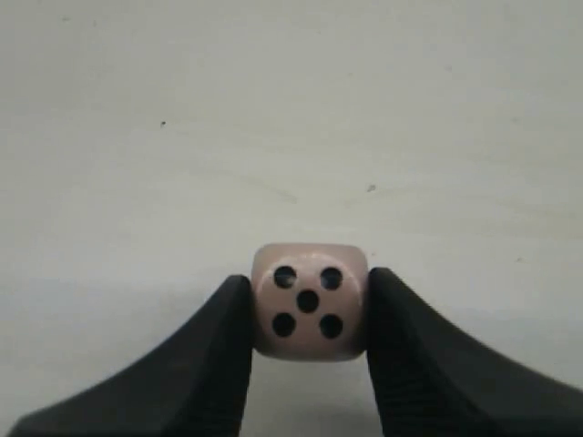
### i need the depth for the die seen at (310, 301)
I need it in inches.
4.1 inches

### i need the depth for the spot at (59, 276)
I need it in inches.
7.0 inches

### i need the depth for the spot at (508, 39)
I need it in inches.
8.6 inches

